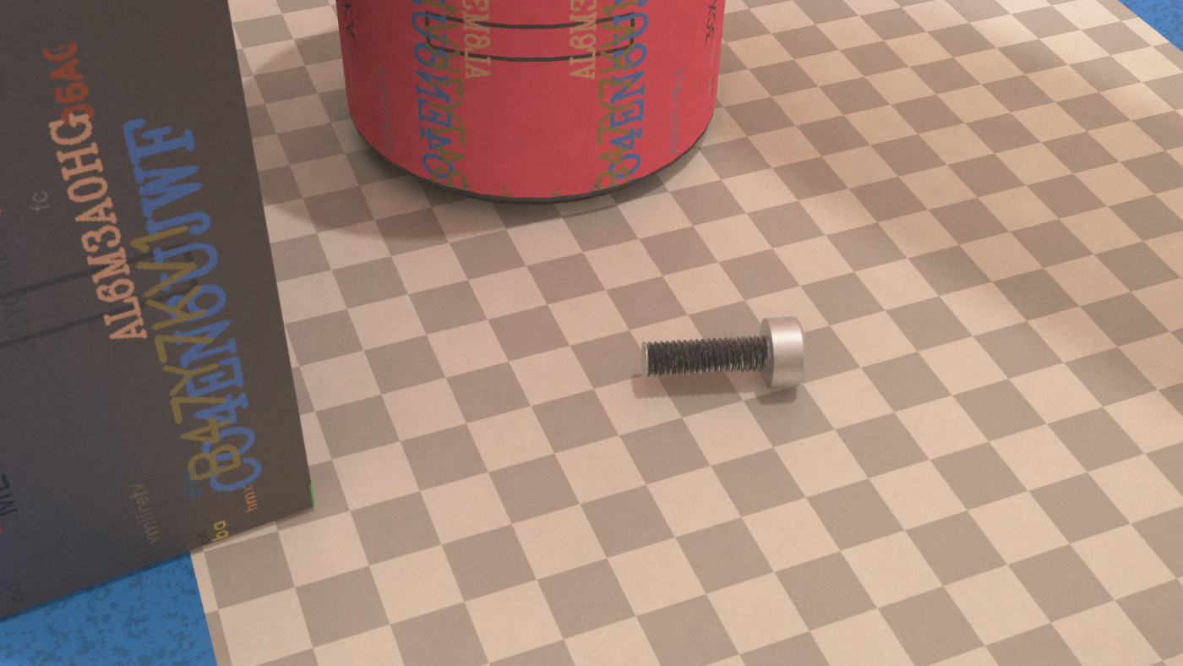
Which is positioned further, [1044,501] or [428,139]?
[428,139]

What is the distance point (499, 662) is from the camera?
19.8cm

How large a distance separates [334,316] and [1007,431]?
11.3cm

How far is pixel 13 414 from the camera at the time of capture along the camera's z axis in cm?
17.9

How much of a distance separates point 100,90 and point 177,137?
1.1 centimetres

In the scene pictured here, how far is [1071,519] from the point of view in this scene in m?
0.218

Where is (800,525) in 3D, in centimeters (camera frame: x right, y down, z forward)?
(3.1, 2.9, 21.6)

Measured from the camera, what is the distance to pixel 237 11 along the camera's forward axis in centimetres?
31.8

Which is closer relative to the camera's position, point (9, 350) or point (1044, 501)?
point (9, 350)

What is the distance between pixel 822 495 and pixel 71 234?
0.115 meters

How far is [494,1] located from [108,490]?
99mm

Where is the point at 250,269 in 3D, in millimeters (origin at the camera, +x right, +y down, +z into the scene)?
(-43, -8, 182)

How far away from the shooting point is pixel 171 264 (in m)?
0.176

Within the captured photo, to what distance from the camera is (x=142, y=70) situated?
0.158m

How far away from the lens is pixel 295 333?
0.244 m

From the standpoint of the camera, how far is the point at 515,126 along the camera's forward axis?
0.253m

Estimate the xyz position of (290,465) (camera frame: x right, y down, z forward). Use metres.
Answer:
(-0.043, 0.019, 0.208)

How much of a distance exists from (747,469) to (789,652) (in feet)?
0.110

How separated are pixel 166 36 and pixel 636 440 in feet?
0.334

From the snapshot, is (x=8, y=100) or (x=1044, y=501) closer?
(x=8, y=100)

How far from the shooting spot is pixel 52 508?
19.2cm

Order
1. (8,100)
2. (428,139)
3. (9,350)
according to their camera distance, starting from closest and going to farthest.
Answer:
(8,100) < (9,350) < (428,139)

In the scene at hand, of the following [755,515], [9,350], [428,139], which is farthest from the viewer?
[428,139]
